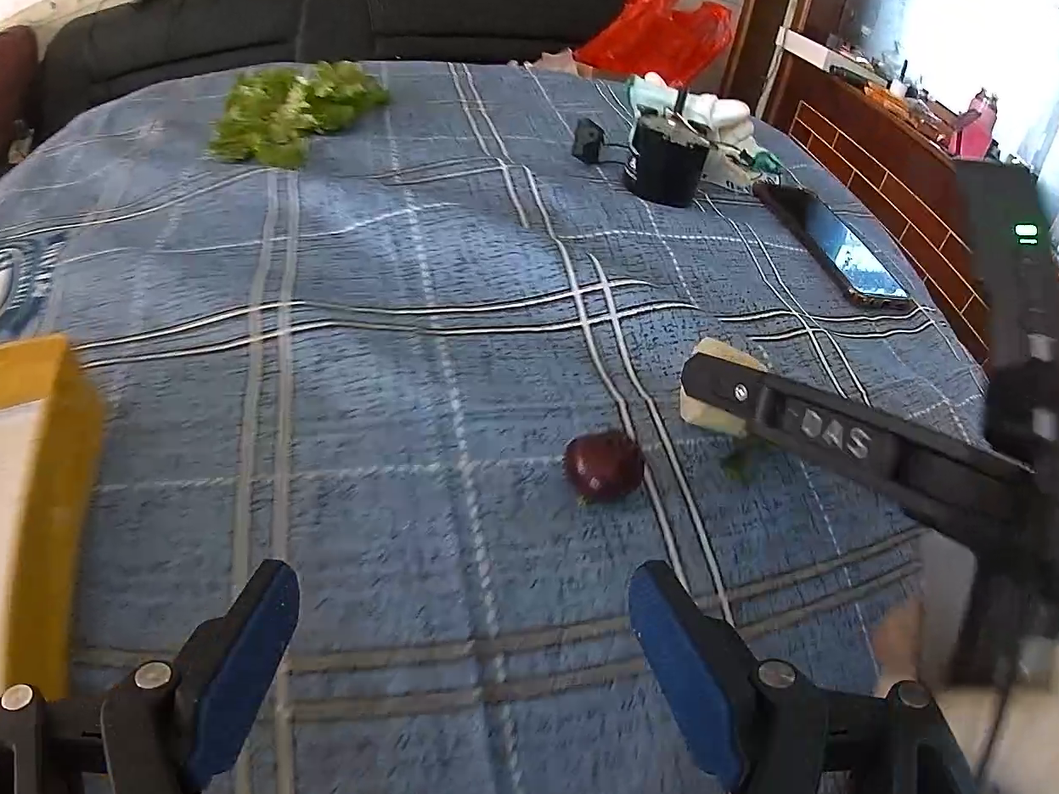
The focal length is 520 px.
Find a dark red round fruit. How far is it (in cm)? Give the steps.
Position in the image: (605, 465)
Edge pixels: (599, 433), (610, 501)
Apparent size = sqrt((610 - 599)^2 + (501 - 433)^2) = 69 px
Real size ≈ 2.4 cm
Distance = focal length * real size / apparent size = 520 * 2.4 / 69 = 18.1 cm
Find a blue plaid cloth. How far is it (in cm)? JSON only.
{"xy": [346, 366], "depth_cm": 21.2}
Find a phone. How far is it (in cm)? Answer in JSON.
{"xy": [799, 209], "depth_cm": 34.1}
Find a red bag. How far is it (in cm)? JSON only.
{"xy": [667, 40], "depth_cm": 79.3}
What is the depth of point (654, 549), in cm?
17.7
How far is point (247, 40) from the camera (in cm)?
95.2
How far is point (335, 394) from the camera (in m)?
0.205
